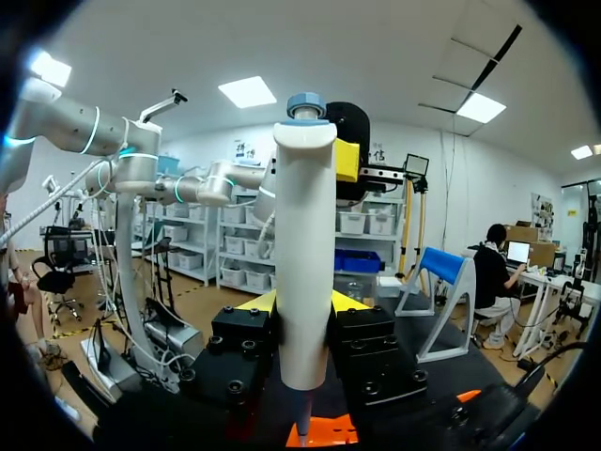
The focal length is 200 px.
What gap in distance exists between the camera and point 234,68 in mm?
1592

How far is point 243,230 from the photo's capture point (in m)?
2.957

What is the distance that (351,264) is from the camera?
2077 mm

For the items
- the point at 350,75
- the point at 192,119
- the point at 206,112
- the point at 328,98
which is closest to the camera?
the point at 350,75

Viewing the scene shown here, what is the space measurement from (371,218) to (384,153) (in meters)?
1.132

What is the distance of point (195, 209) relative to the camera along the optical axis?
2.598m

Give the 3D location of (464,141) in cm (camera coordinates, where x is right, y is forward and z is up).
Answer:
(263.0, 227.5, 128.3)

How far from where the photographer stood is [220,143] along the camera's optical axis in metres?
3.165

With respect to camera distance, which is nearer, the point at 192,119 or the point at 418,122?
the point at 418,122

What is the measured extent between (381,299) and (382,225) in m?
1.422

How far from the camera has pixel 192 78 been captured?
164.1 cm

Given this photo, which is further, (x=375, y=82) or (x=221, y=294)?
(x=221, y=294)

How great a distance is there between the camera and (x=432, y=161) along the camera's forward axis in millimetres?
2415

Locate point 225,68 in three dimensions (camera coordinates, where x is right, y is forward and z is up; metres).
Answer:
(-0.856, 1.566, 1.648)

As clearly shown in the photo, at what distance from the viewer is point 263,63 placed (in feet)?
5.100

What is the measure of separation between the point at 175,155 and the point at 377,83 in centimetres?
397.9

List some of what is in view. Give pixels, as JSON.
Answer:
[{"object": "white pipette", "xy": [306, 254]}]

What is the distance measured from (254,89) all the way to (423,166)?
7.101 ft
